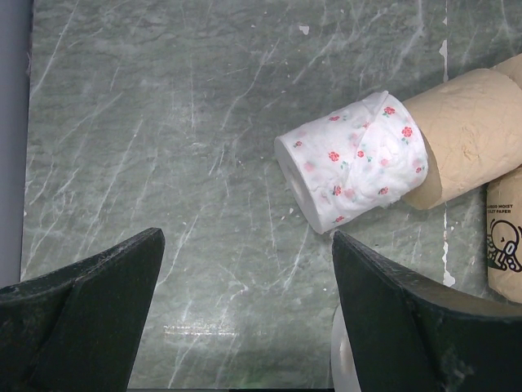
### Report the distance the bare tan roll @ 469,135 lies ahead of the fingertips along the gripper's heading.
15.1 cm

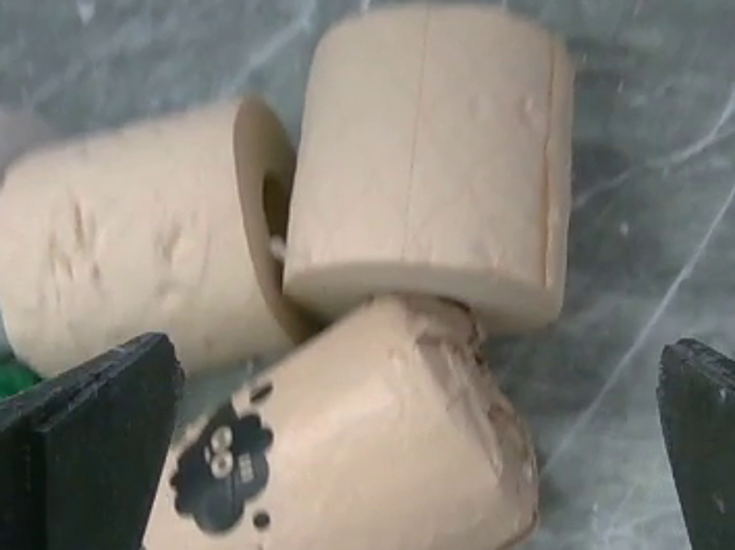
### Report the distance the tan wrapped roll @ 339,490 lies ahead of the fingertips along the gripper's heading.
2.6 cm

